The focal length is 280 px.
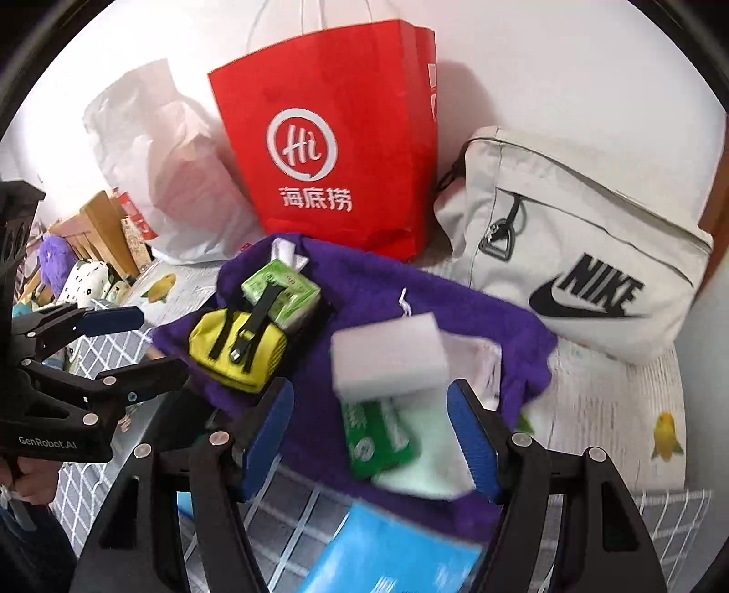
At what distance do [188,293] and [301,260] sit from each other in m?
0.192

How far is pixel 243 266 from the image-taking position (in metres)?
0.317

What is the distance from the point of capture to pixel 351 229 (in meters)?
0.308

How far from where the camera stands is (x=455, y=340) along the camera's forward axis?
257 mm

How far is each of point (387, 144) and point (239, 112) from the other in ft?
0.577

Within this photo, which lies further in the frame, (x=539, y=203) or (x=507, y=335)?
(x=507, y=335)

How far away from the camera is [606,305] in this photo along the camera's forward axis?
195 mm

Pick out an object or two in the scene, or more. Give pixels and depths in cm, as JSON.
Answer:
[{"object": "purple cloth", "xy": [374, 292], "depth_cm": 30.7}, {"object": "green tissue pack", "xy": [285, 292], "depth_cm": 27.8}, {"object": "green packet", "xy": [376, 434], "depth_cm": 19.8}, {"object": "white sponge", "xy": [387, 356], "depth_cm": 19.4}, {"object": "beige Nike bag", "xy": [583, 265], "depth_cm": 19.4}, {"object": "red paper bag", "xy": [333, 151], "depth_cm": 23.8}]

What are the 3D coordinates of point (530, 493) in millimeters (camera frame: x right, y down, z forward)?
(40, 45, 50)

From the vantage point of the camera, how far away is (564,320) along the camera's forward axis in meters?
0.225

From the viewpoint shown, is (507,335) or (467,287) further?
(467,287)

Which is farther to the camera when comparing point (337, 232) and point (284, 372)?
point (337, 232)

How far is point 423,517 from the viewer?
0.471ft

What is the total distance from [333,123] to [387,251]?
154 millimetres

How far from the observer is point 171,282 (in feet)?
1.230

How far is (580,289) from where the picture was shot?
0.203m

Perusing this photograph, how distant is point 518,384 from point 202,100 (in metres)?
0.598

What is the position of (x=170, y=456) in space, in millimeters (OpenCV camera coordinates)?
(-63, 46, 63)
